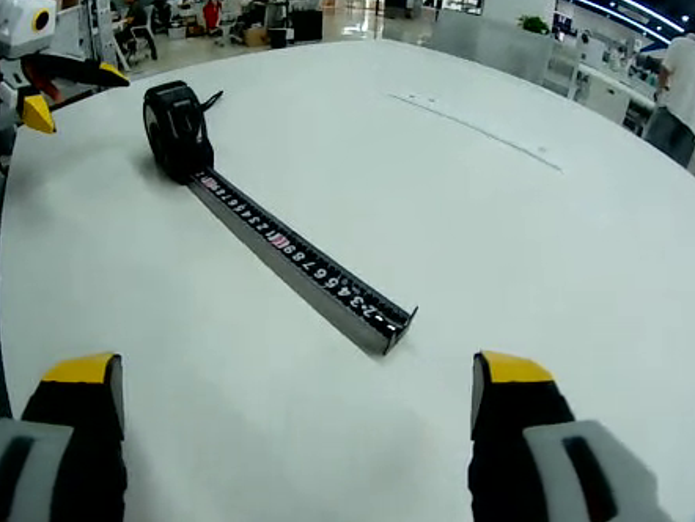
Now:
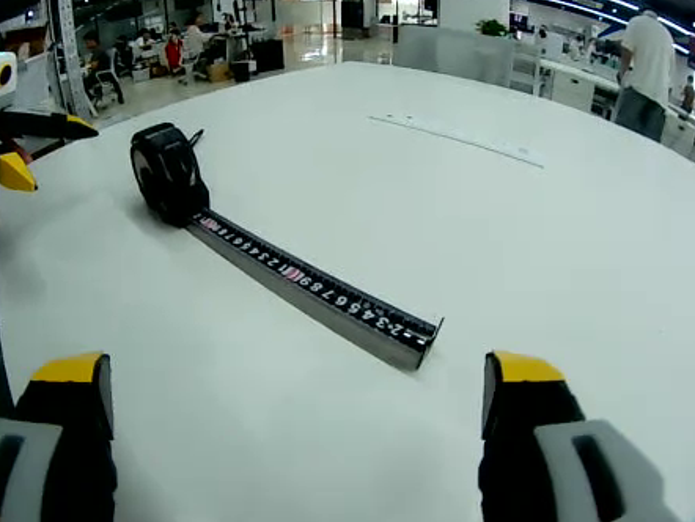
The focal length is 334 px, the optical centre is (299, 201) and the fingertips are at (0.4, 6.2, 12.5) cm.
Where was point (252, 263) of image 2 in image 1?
[242, 225]
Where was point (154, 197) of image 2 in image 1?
[160, 152]
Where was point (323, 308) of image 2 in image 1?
[302, 279]
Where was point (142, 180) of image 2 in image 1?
[151, 134]
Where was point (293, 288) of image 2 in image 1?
[276, 255]
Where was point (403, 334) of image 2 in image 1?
[375, 317]
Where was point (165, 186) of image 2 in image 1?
[171, 142]
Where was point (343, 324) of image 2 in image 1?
[319, 298]
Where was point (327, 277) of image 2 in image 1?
[311, 248]
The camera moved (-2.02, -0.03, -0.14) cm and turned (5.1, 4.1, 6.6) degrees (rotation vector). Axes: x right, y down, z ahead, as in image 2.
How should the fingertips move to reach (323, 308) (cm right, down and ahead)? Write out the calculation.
Same point in image 1: (302, 279)
Lens distortion: small
Without the rotation = (302, 279) rotated by (-5.1, -4.1, -6.6) degrees = (289, 312)
Shift in x = 289 - 323 = -34 px
Pixels from centre = 289 - 299 = -10 px
Depth = (focal length * move right - pixels from centre * move ahead) / shift = (334 * (-2.02) - (-10) * (-0.14)) / (-34) = (-674.68 - 1.4) / (-34) = -676.08 / (-34) = 19.9 cm
Right of the camera: about 1.5 cm
Down from the camera: about 6.7 cm
Offset = (right, down, depth) - fingertips = (1.5, 6.7, 19.9) - (0.4, 6.2, 12.5) = (1.1, 0.5, 7.4) cm
Between the fingers? no
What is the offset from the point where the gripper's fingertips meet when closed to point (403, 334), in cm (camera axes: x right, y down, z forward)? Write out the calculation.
Same point in image 1: (375, 317)
Lens distortion: too large to triangulate
Depth by eye: about 16.8 cm
Right of the camera: about 5.8 cm
Down from the camera: about 7.4 cm
Offset = (right, down, depth) - fingertips = (5.8, 7.4, 16.8) - (0.4, 6.2, 12.5) = (5.4, 1.2, 4.3) cm
Between the fingers? no
